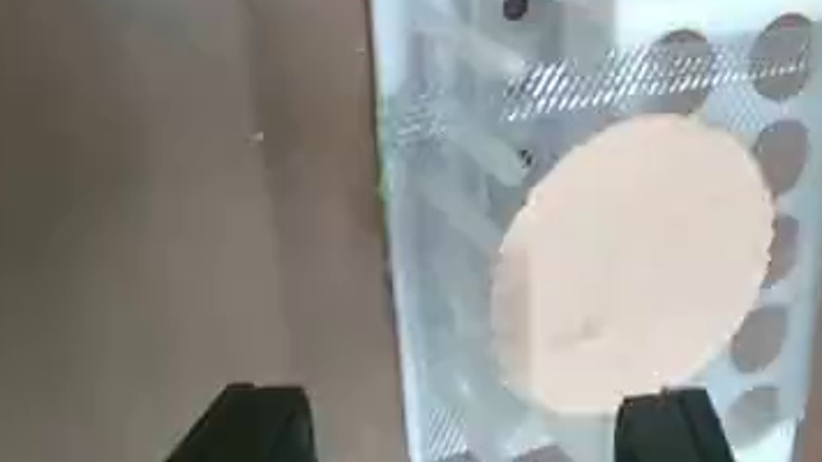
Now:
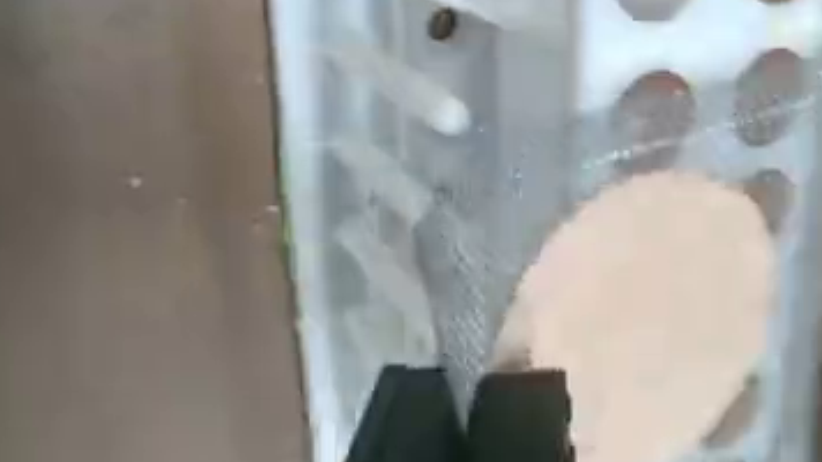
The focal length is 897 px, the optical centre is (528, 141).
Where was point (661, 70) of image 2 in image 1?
[684, 30]
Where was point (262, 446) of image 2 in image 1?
[359, 372]
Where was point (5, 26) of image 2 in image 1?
[160, 5]
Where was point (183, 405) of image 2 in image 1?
[294, 330]
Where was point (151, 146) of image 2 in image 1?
[271, 106]
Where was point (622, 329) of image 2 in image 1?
[655, 249]
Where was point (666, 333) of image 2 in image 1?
[695, 257]
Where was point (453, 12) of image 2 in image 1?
out of view
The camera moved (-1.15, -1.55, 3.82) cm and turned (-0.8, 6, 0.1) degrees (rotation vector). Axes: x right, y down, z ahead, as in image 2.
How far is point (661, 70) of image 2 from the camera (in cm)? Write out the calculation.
Same point in image 1: (684, 30)
Lens distortion: small
Corrected for the turn = (684, 30) rotated by (0.8, -6, -0.1) degrees = (589, 19)
Disparity in x = 589 - 661 = -72 px
Pixels from centre = 589 - 528 = 61 px
Depth = (focal length · move right - pixels from centre · move ahead) / disparity = (897 · (-1.15) - 61 · 3.82) / (-72) = (-1031.55 - 233.02) / (-72) = -1264.57 / (-72) = 17.6 cm
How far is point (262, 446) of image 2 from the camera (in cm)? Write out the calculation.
Same point in image 1: (359, 372)
Lens distortion: small
Corrected for the turn = (359, 372) rotated by (0.8, -6, -0.1) degrees = (261, 365)
Disparity in y = 365 - 446 = -81 px
Pixels from centre = 365 - 141 = 224 px
Depth = (focal length · move down - pixels from centre · move ahead) / disparity = (897 · (-1.55) - 224 · 3.82) / (-81) = (-1390.35 - 855.68) / (-81) = -2246.03 / (-81) = 27.7 cm
